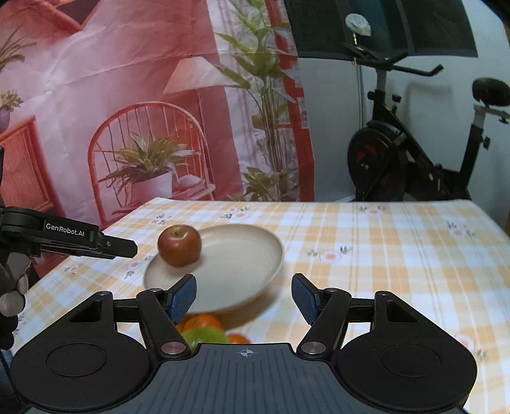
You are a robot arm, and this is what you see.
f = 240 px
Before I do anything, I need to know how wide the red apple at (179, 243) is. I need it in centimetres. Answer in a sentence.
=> The breadth of the red apple at (179, 243) is about 6.6 cm.
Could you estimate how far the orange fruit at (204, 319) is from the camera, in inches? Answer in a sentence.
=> In camera coordinates, the orange fruit at (204, 319) has a depth of 8.5 in.
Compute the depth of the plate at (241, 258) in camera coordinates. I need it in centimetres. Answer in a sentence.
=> The camera is separated from the plate at (241, 258) by 34.4 cm.
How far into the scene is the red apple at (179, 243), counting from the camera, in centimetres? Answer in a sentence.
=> The distance from the camera to the red apple at (179, 243) is 32.5 cm.
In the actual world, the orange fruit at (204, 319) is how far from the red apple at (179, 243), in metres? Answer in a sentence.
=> Going straight from the orange fruit at (204, 319) to the red apple at (179, 243) covers 0.137 m.
